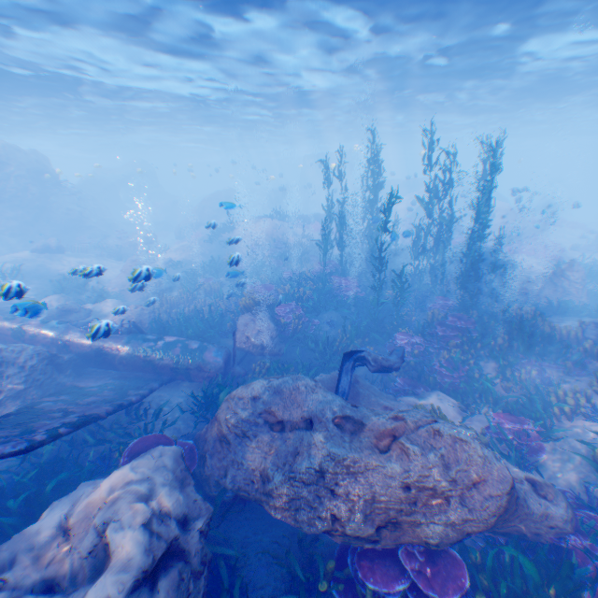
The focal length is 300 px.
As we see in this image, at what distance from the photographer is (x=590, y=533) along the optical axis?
5387mm

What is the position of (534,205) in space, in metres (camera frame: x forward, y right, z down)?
(72.31, 57.06, -22.71)

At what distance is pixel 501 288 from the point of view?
1716 cm

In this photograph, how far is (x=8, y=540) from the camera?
461 centimetres

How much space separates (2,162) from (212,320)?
24177 millimetres

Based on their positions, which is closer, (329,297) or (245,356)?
(245,356)

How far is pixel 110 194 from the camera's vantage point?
3794 cm

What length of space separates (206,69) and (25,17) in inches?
326

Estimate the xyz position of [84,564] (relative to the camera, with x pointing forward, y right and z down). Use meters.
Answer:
(4.21, -3.02, 3.74)

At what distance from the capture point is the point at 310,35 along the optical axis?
1403cm

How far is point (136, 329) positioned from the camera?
34.6 feet

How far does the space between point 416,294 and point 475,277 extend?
375 cm

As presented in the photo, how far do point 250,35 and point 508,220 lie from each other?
94.9 feet

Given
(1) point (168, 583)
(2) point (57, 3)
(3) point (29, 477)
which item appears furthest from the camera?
(2) point (57, 3)

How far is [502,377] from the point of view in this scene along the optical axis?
9266 millimetres

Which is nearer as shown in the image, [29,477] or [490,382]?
[29,477]

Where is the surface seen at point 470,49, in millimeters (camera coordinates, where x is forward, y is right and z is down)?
(16047, 9202, -13364)

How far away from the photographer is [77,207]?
27.3 metres

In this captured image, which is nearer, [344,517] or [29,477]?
[344,517]

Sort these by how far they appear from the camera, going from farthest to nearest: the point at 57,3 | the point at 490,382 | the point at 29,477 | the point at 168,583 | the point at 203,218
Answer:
the point at 203,218
the point at 57,3
the point at 490,382
the point at 29,477
the point at 168,583

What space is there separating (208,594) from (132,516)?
2244 mm

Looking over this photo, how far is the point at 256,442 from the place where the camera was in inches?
247

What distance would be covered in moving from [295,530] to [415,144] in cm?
6479
